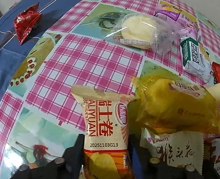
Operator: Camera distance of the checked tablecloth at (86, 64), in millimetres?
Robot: About 156 millimetres
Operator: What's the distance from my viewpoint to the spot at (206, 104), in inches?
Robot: About 3.6 inches
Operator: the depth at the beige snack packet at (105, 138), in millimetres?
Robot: About 86 millimetres
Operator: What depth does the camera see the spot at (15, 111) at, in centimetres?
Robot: About 12.4 centimetres
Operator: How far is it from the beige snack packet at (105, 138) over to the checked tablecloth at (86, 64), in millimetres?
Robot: About 102 millimetres
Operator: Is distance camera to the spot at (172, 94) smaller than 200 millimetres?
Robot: Yep
